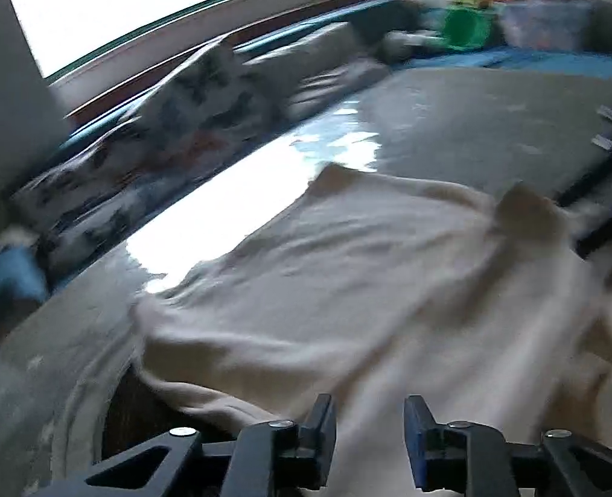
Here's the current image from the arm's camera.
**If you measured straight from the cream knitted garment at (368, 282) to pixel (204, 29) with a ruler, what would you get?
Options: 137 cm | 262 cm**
262 cm

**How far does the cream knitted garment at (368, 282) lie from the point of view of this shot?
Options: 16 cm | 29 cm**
29 cm

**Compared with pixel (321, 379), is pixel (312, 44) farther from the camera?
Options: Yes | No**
Yes

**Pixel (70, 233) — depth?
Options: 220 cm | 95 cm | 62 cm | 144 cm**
144 cm

